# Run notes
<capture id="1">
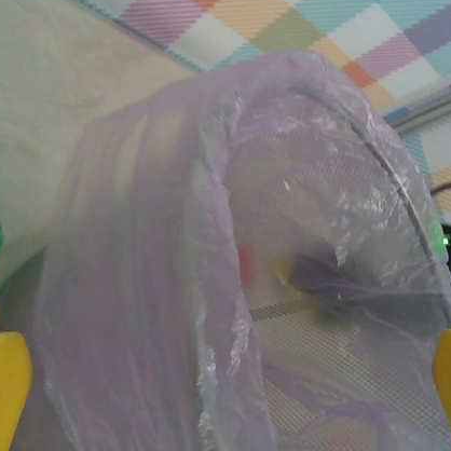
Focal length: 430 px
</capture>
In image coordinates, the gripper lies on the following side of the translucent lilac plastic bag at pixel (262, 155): left.
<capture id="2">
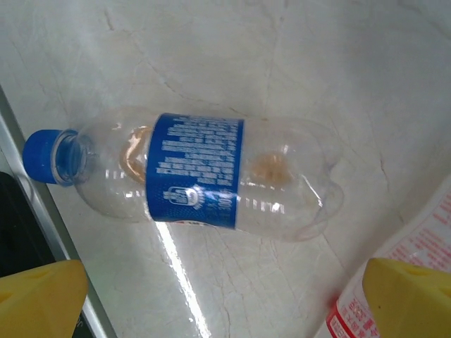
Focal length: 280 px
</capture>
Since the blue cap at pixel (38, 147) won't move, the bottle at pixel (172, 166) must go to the left in the image to meet it.
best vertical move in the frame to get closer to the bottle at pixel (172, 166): up
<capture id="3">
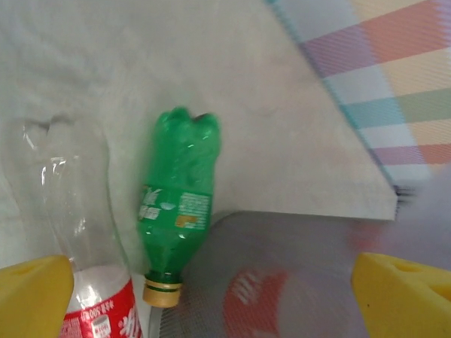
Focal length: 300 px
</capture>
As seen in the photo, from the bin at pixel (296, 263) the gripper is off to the left.
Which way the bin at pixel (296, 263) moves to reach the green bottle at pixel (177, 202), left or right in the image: left.
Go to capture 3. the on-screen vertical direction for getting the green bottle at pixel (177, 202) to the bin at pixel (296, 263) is down
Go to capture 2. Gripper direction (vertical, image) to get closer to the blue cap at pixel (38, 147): up.
